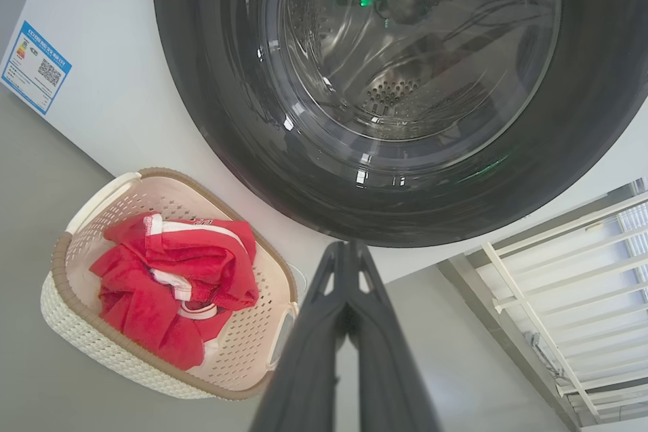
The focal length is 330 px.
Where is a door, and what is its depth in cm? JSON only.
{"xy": [590, 129], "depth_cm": 32.5}
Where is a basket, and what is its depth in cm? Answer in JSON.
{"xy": [115, 360], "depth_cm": 35.1}
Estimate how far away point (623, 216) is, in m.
1.480
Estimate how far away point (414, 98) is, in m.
0.406
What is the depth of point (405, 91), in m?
0.403
